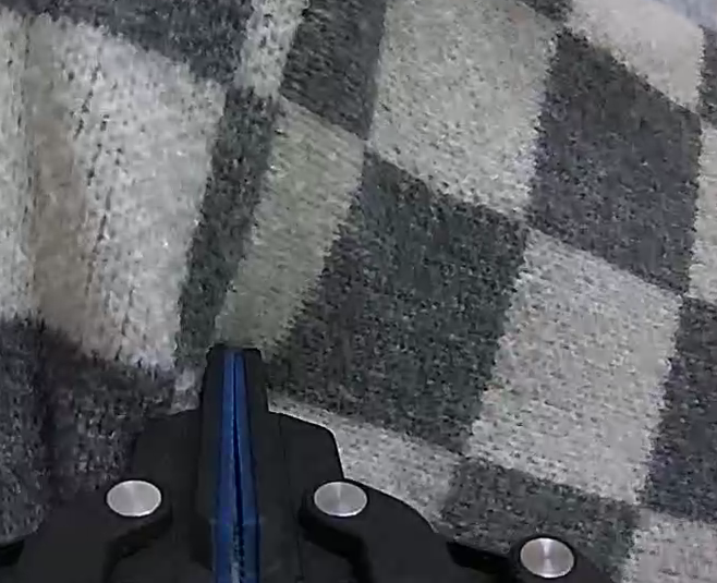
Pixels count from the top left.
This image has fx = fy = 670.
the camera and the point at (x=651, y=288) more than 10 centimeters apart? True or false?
True
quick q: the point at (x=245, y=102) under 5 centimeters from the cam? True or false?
False
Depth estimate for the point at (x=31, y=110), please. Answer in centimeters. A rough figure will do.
Around 8 centimeters
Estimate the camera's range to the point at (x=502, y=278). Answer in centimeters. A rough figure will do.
Around 14 centimeters
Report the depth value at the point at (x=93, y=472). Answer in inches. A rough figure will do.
Around 4 inches
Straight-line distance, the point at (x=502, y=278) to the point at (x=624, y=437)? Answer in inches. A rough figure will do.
Around 2 inches
